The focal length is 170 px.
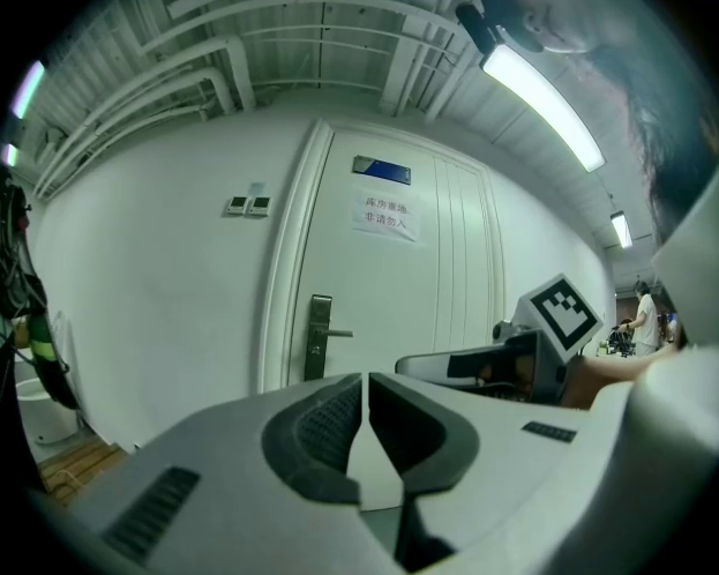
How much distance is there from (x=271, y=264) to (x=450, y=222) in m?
0.797

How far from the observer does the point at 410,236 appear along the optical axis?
69.9 centimetres

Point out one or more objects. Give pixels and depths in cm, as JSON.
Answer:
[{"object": "plate", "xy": [319, 336], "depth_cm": 60.7}]

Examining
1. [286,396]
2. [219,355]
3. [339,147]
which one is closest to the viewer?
[286,396]

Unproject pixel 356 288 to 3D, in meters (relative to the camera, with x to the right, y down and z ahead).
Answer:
(-0.013, 0.002, 0.648)

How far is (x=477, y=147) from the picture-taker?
0.857 metres

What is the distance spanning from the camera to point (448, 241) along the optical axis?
0.725 meters

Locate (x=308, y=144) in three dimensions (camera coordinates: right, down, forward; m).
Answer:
(-0.242, -0.677, 0.675)

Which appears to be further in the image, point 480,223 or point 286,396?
point 480,223

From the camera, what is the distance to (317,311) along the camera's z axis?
617 millimetres

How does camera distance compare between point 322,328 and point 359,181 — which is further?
point 359,181

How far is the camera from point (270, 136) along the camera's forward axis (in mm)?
658

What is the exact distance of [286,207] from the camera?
2.058ft

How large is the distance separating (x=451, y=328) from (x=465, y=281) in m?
0.225

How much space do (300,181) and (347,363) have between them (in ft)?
2.476

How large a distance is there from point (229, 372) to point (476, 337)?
1.046 m

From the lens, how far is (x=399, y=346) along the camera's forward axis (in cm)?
64.9

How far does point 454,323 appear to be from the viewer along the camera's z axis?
0.691 metres
